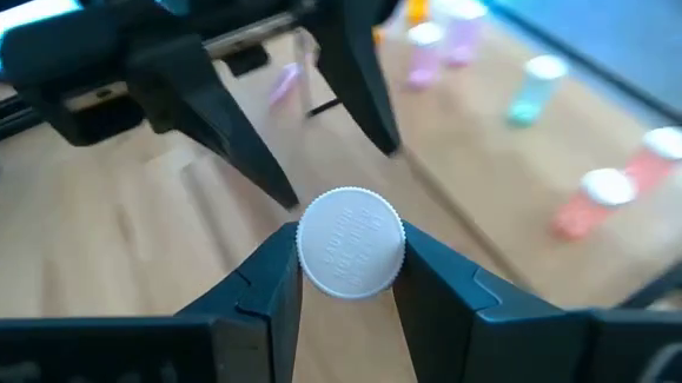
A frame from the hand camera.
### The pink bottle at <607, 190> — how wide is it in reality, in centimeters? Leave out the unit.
2.7

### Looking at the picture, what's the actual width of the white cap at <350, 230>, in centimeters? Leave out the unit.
2.5

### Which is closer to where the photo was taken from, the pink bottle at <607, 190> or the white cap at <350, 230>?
white cap

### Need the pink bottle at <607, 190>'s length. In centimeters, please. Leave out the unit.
6.5

